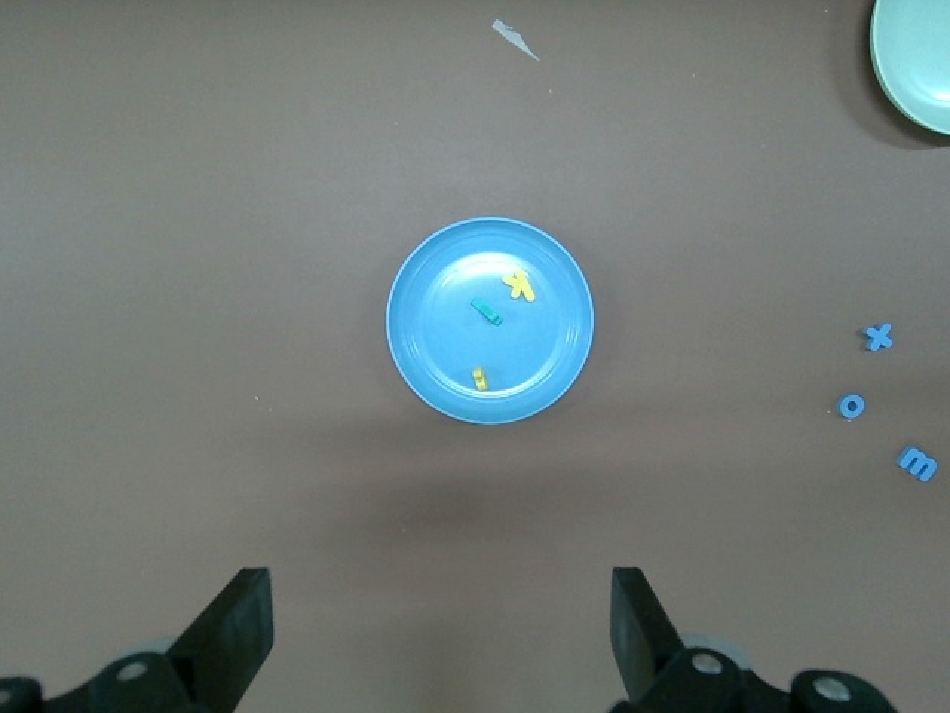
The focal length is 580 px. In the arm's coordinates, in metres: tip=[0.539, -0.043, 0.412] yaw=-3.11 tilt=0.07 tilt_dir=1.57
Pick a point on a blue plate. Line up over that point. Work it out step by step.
Blue plate: at (460, 318)
Going straight down, the gripper lands at: (470, 359)
Error right in the image ≈ -0.008 m
Error up in the image ≈ 0.040 m
Image right, in the arm's axes = (cos(yaw), sin(yaw)) = (cos(-3.11), sin(-3.11)) = (-1.000, -0.032)
Image up, in the arm's axes = (-sin(yaw), cos(yaw)) = (0.032, -1.000)
Move = error right · image right + error up · image up = -0.008 · (-1.000, -0.032) + 0.040 · (0.032, -1.000) = (0.009, -0.040) m
New position = tip + move = (0.539, -0.043) + (0.009, -0.040) = (0.548, -0.083) m
Length of the move = √(0.009² + (-0.040)²) = 0.041 m
Lined up before moving (within 0.02 m)? 0.041 ≥ 0.02, so no
